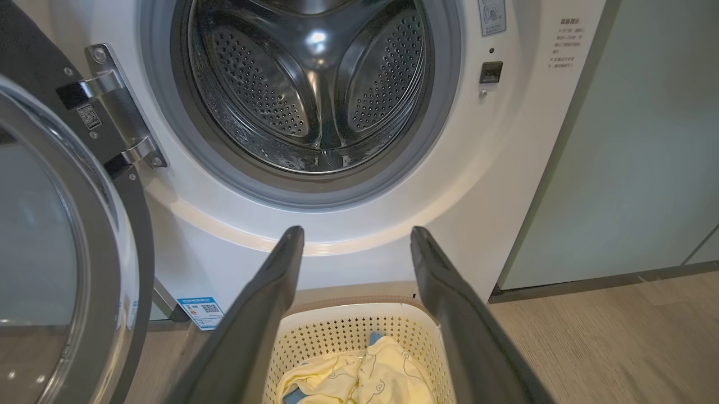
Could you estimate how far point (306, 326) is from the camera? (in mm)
473 mm
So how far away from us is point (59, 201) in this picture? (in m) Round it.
0.21 m
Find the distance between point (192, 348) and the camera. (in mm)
568 mm
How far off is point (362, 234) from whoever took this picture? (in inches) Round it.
17 in
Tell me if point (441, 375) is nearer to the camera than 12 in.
no
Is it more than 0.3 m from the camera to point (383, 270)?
yes
